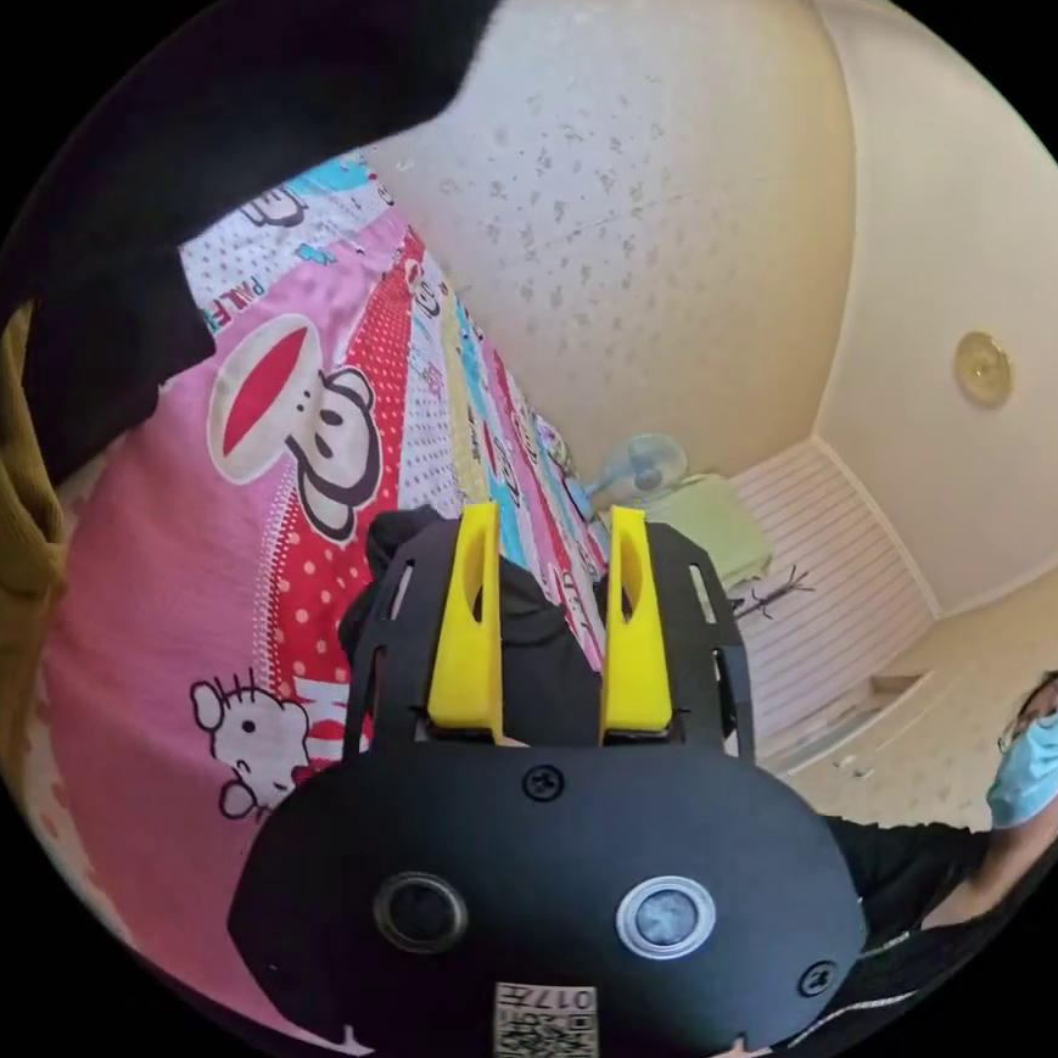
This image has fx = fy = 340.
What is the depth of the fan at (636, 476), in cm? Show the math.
Actual size ≈ 29.7 cm
Edge pixels: (621, 446), (647, 497)
Size in the image = √((647 − 621)² + (497 − 446)²) = 57 px
Depth = focal length × actual size / size in the image = 340 × 29.7 / 57 = 177.2 cm
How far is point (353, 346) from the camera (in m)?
0.328
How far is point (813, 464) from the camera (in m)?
2.822
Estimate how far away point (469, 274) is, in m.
1.129
